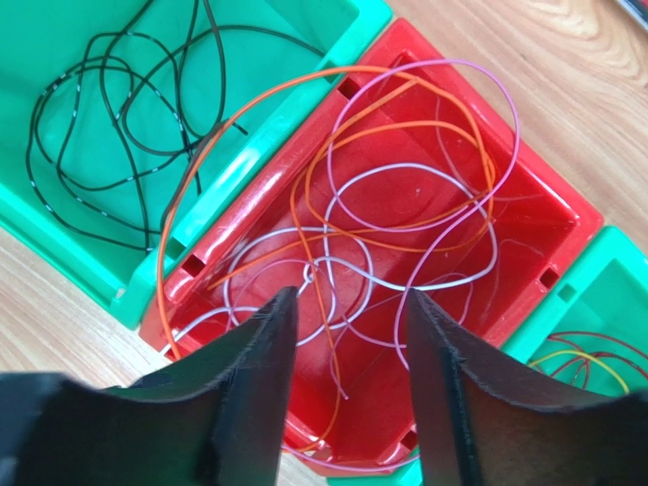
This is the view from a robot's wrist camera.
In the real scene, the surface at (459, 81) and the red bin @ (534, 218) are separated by 7.5 cm, point to point.
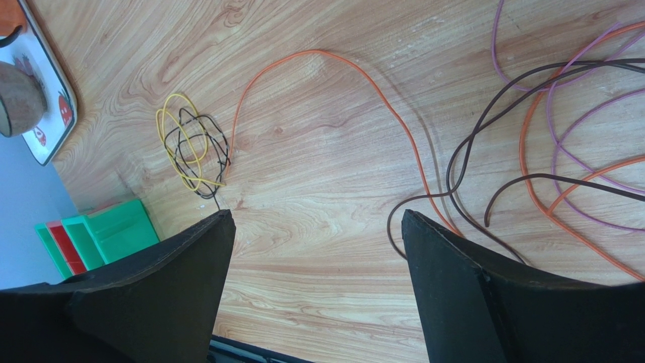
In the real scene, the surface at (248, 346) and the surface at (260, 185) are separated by 27.9 cm, point to point.
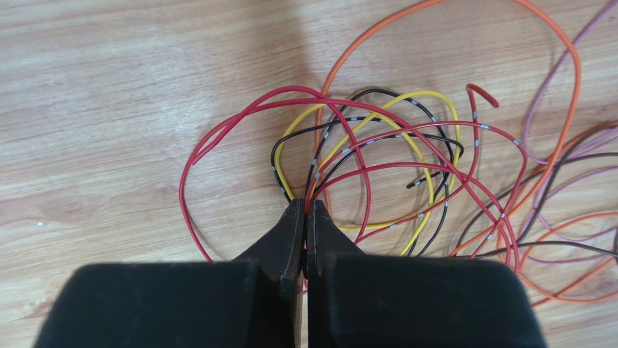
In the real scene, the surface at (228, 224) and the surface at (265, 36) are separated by 9.0 cm, point to point.
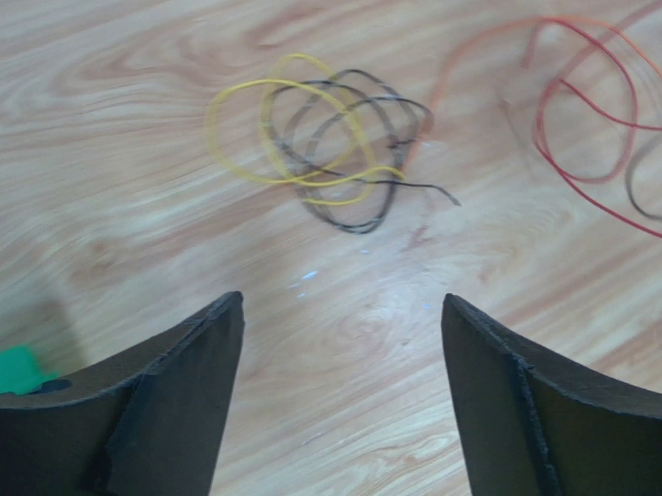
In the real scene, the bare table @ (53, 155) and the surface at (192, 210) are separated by 8.4 cm, point to point.
